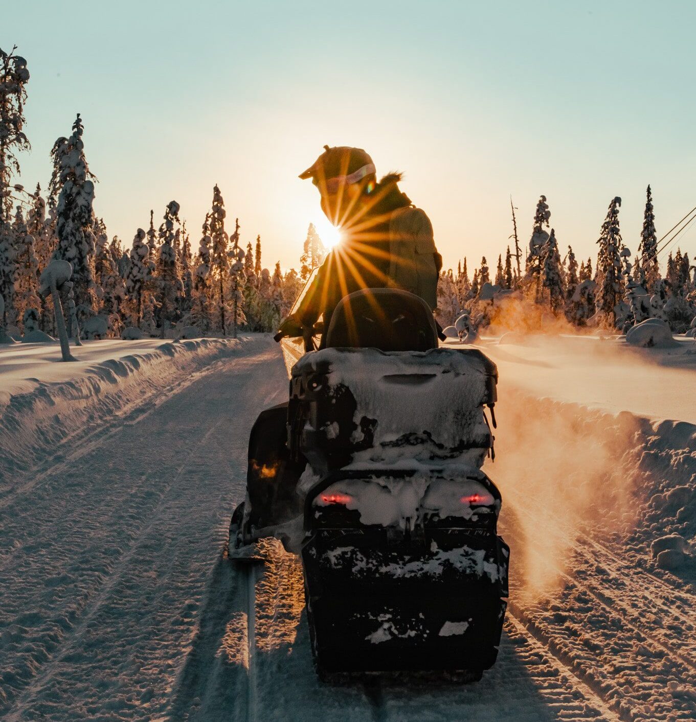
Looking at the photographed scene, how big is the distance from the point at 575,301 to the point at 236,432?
59.9 meters

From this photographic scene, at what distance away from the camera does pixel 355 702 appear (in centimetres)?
291

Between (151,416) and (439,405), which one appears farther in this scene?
(151,416)

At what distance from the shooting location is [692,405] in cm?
840

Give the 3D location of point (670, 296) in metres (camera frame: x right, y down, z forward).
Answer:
(29.68, -5.98, 63.19)

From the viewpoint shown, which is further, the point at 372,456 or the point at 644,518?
the point at 644,518

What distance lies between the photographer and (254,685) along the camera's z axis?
3.04 meters

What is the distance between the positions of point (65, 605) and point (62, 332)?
579 inches

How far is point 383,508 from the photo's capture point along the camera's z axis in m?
2.81

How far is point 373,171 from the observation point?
15.1ft

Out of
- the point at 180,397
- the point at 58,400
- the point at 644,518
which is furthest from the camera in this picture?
the point at 180,397

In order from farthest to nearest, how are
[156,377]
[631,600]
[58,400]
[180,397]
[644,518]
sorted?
1. [156,377]
2. [180,397]
3. [58,400]
4. [644,518]
5. [631,600]

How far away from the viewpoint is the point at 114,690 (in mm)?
3010

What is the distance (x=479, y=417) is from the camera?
2986 millimetres

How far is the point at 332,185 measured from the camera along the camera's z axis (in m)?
4.68

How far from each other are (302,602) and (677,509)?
3.03 meters

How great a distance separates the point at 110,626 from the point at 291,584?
1099 millimetres

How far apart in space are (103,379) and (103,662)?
1037 cm

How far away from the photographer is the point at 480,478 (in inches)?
112

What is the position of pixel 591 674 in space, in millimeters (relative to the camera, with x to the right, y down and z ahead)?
(1127, 1454, 3176)

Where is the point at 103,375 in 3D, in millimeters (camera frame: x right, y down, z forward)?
(-4749, 288, 13297)

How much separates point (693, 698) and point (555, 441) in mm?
4851

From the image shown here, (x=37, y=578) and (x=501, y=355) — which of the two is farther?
(x=501, y=355)
